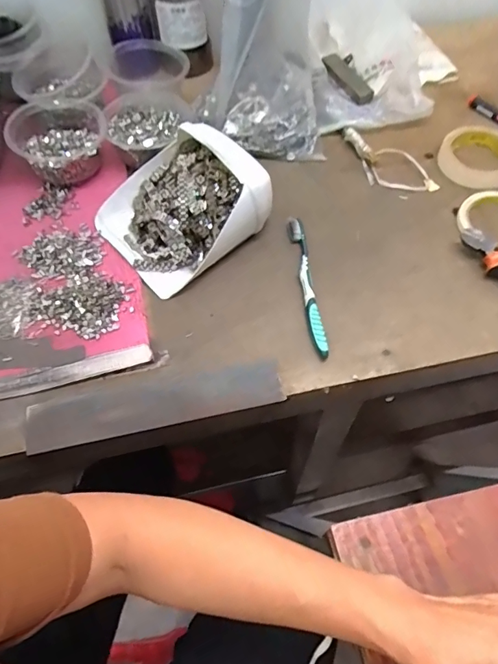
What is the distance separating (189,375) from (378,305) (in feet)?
0.714

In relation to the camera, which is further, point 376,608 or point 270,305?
point 270,305

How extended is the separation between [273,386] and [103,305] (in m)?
0.200

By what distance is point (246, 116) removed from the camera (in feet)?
1.970

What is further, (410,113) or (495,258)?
(410,113)

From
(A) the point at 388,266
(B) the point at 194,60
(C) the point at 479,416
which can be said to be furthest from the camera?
(C) the point at 479,416

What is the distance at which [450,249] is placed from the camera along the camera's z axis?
54.4 cm

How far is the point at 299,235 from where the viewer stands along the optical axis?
1.792 ft

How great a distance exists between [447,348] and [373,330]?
7.7cm

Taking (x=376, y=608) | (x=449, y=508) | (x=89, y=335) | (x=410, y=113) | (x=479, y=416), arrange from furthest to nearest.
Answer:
(x=479, y=416) > (x=410, y=113) > (x=89, y=335) > (x=449, y=508) > (x=376, y=608)

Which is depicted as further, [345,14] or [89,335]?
[345,14]

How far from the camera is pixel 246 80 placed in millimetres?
589

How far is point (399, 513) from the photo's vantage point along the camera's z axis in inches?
17.18

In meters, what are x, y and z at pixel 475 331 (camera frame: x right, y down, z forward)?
(0.239, 0.000, 0.490)

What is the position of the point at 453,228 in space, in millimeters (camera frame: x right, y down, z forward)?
(247, -125, 561)

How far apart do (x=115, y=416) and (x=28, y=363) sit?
0.353ft

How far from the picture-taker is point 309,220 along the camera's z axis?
554mm

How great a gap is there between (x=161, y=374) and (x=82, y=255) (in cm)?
17.5

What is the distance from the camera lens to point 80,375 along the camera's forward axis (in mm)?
468

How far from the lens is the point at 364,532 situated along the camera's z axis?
42.8 centimetres

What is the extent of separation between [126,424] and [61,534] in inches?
6.19

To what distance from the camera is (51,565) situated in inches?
10.87

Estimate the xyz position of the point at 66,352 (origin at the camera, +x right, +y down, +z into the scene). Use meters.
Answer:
(-0.186, 0.021, 0.474)
